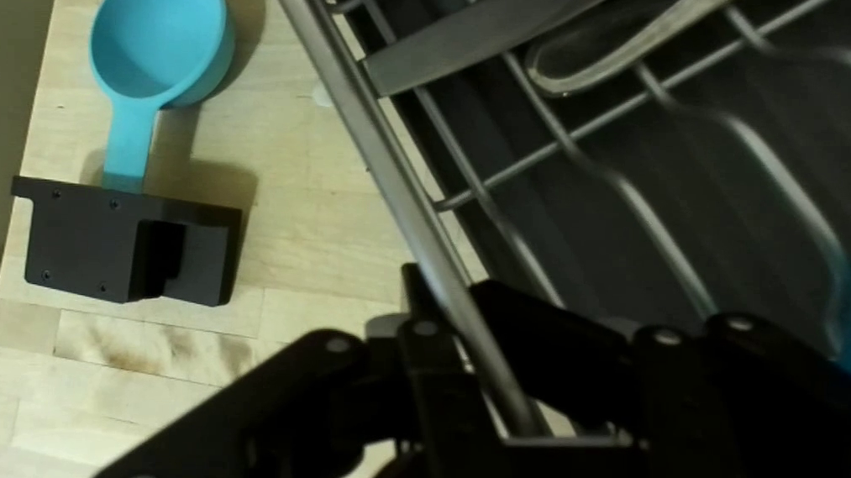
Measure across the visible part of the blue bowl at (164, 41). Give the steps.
Real size ~ 5.9 cm
Edge pixels: (98, 80), (227, 68)
Size in the image = sqrt((227 - 98)**2 + (80 - 68)**2) = 130 px
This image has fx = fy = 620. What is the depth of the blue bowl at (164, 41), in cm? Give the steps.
Depth = focal length * real size / size in the image = 620 * 5.9 / 130 = 28.1 cm
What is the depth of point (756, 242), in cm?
19.8
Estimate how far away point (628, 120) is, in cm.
21.2
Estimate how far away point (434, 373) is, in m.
0.104
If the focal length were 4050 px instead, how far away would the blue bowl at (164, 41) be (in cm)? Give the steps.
Depth = focal length * real size / size in the image = 4050 * 5.9 / 130 = 183.8 cm
